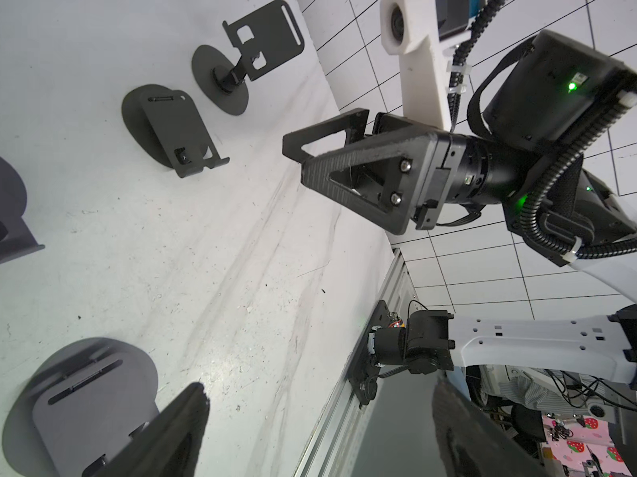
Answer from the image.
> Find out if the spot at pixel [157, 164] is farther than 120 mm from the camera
yep
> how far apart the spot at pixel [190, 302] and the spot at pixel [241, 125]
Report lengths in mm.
235
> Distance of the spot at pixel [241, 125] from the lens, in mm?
370
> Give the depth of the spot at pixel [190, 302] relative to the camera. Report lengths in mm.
261
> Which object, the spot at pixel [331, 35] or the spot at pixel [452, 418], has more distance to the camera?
spot at pixel [331, 35]
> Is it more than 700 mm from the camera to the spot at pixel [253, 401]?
nope
